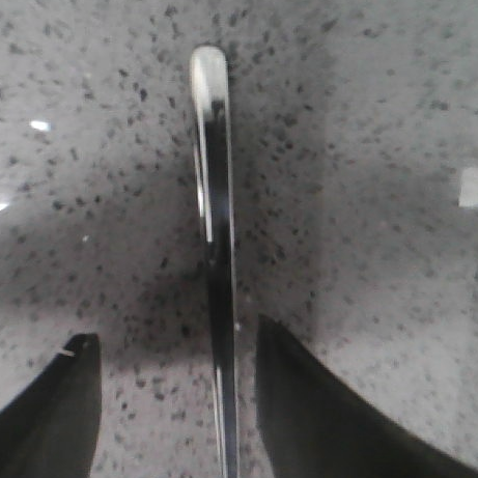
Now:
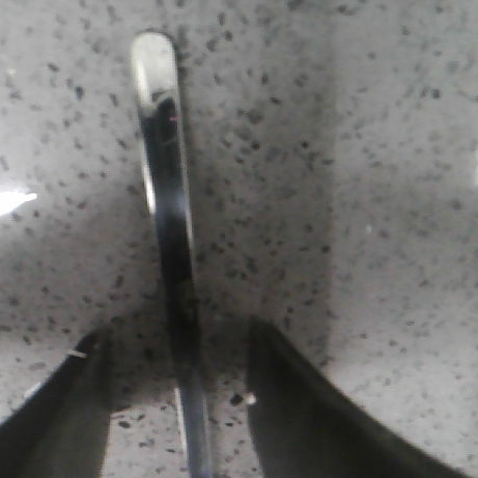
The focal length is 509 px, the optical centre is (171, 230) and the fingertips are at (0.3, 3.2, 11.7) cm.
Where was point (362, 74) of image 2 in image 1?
[382, 87]
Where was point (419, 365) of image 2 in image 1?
[424, 349]
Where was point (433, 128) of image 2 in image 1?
[441, 135]
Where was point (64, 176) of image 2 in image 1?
[124, 167]
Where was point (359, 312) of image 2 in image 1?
[373, 299]
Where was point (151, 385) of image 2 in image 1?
[186, 360]
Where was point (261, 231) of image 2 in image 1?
[290, 222]
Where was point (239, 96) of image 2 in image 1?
[277, 103]
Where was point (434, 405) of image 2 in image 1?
[437, 387]
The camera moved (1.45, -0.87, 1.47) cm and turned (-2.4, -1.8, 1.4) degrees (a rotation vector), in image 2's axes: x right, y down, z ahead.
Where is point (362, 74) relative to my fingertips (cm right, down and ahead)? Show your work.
Match in image 1: (382, 87)
Lens distortion: small
Corrected for the turn = (382, 87) rotated by (2.4, 1.8, -1.4) degrees = (400, 56)
Parallax in x = 400 - 362 = 38 px
Pixels from centre = 400 - 171 = 229 px
Depth = (focal length · move right - pixels from centre · move ahead) / parallax = (509 · 1.45 - 229 · 1.47) / 38 = (738.05 - 336.63) / 38 = 401.42 / 38 = 10.6 cm
Right of the camera = (x - centre x) · depth / focal length = (362 - 171) · 10.6 / 509 = 4.0 cm
Down from the camera = (y - centre y) · depth / focal length = (74 - 230) · 10.6 / 509 = -3.2 cm
Offset = (right, down, depth) - fingertips = (4.0, -3.2, 10.6) - (0.3, 3.2, 11.7) = (3.7, -6.4, -1.1) cm
Between the fingers? no
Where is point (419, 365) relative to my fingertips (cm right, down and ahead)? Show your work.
Match in image 1: (424, 349)
Lens distortion: small
Corrected for the turn = (424, 349) rotated by (2.4, 1.8, -1.4) degrees = (445, 322)
Parallax in y = 322 - 365 = -43 px
Pixels from centre = 322 - 230 = 92 px
Depth = (focal length · move down - pixels from centre · move ahead) / parallax = (509 · (-0.87) - 92 · 1.47) / (-43) = (-442.83 - 135.24) / (-43) = -578.07 / (-43) = 13.4 cm
Right of the camera = (x - centre x) · depth / focal length = (419 - 171) · 13.4 / 509 = 6.5 cm
Down from the camera = (y - centre y) · depth / focal length = (365 - 230) · 13.4 / 509 = 3.6 cm
Offset = (right, down, depth) - fingertips = (6.5, 3.6, 13.4) - (0.3, 3.2, 11.7) = (6.2, 0.4, 1.7) cm
Between the fingers? no
